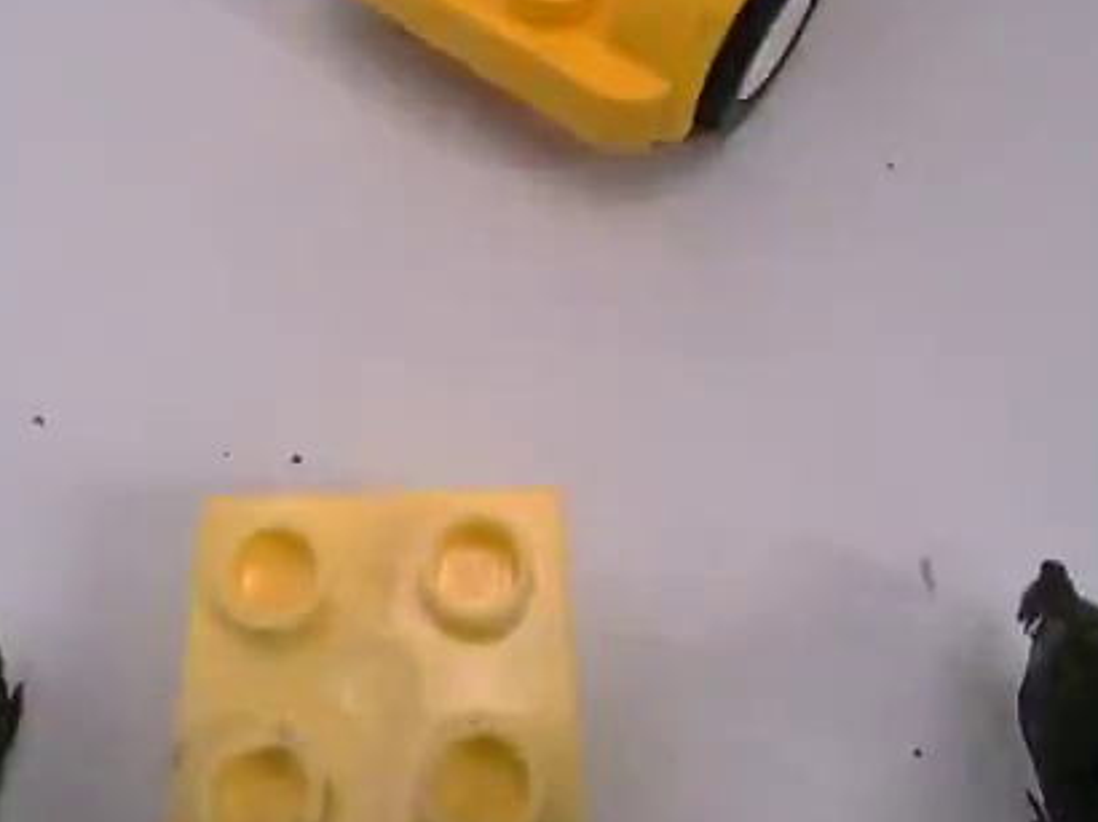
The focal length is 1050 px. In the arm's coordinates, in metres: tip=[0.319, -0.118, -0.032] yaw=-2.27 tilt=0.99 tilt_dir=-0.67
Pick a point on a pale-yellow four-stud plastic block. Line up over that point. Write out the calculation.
Pale-yellow four-stud plastic block: pixel (376, 676)
Spot straight below the gripper: (518, 659)
Gap right in the image ≈ -0.011 m
Gap up in the image ≈ -0.004 m
Image right, in the arm's axes = (cos(yaw), sin(yaw)) = (cos(-2.27), sin(-2.27)) = (-0.644, -0.765)
Image up, in the arm's axes = (-sin(yaw), cos(yaw)) = (0.765, -0.644)
Move = gap right × image right + gap up × image up = -0.011 × (-0.644, -0.765) + (-0.004) × (0.765, -0.644) = (0.004, 0.011) m
Target = tip + move = (0.319, -0.118) + (0.004, 0.011) = (0.323, -0.107) m
Distance to move = √(0.004² + 0.011²) = 0.012 m
Already lined up (within 0.02 m)? 0.012 < 0.02, so yes
